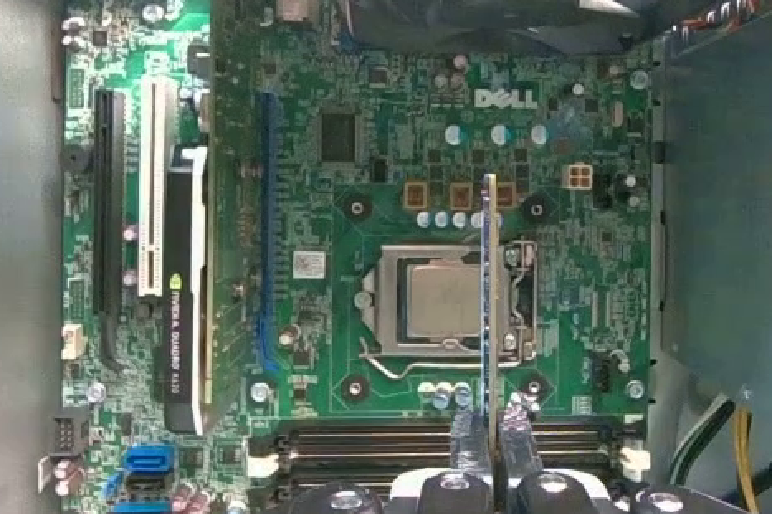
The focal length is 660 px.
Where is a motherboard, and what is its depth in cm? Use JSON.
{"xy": [273, 222], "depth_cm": 27.1}
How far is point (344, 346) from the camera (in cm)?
27.2
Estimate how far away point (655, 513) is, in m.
0.105
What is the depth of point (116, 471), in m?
0.265
